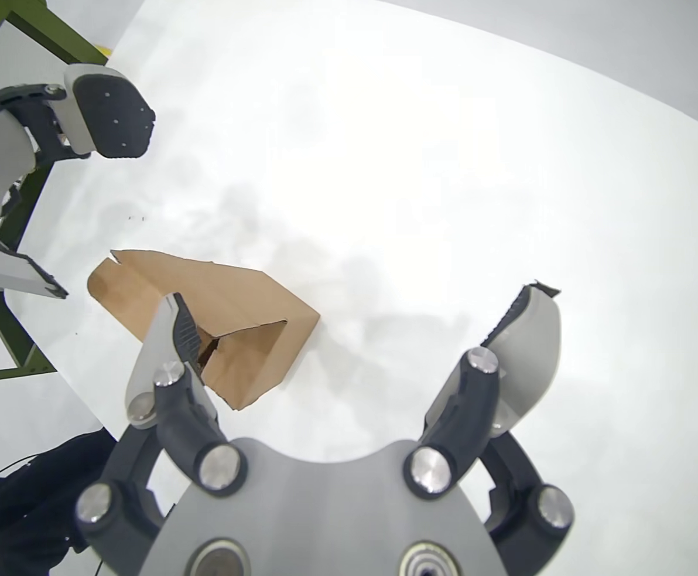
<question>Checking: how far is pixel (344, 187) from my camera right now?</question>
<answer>28.1 centimeters</answer>
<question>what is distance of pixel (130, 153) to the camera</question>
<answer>18.5 centimeters</answer>
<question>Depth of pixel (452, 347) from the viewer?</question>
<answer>25.6 centimeters</answer>
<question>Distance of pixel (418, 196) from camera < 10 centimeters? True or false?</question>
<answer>false</answer>
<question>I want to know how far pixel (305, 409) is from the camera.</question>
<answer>28.4 centimeters</answer>
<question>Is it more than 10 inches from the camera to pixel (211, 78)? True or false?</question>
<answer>true</answer>
